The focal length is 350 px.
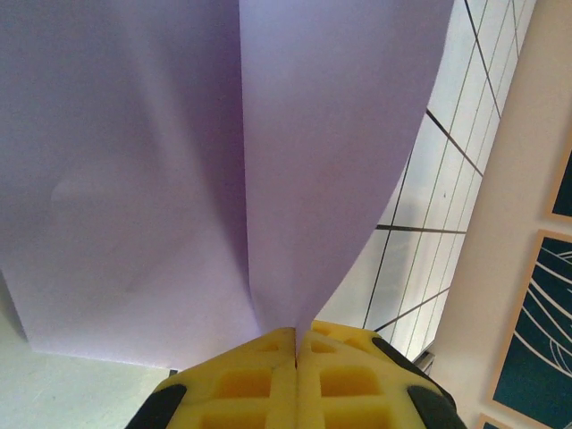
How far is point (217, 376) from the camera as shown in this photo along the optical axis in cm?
6.8

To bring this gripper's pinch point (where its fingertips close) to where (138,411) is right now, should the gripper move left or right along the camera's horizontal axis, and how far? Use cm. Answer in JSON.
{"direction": "left", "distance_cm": 2.5}

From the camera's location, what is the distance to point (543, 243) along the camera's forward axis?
594 millimetres

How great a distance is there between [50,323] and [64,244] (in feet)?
0.073

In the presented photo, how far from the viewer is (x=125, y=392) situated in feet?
0.394

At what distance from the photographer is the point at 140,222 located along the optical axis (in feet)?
0.355

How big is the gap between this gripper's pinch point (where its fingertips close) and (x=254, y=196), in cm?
5.3

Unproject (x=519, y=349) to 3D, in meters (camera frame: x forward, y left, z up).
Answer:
(0.608, -0.409, -0.232)

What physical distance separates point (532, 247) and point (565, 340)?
0.158 metres

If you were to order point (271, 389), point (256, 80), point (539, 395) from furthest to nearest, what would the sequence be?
point (539, 395) > point (256, 80) > point (271, 389)

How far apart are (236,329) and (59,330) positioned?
7.8 centimetres

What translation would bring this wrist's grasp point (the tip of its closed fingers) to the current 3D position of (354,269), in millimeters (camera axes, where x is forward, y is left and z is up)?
(160, -49, -4)

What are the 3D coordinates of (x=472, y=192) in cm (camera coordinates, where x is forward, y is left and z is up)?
(56.0, -29.9, 3.8)

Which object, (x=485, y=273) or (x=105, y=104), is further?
(x=485, y=273)

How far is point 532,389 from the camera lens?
23.51 inches

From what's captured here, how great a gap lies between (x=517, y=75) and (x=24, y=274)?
2.476 feet

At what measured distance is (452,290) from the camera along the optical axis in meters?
0.669

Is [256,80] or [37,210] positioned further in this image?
[256,80]

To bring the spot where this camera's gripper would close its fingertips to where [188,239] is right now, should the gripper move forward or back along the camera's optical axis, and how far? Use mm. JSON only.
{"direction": "forward", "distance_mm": 31}

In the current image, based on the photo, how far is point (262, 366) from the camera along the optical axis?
0.071 metres

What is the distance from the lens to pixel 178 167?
0.114 m

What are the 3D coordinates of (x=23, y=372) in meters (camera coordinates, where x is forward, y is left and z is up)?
(0.092, 0.069, -0.041)

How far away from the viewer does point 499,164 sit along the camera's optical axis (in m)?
0.629

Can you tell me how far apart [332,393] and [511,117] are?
0.706 metres

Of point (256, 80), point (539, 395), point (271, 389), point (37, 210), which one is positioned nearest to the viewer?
point (271, 389)

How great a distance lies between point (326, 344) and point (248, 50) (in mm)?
90
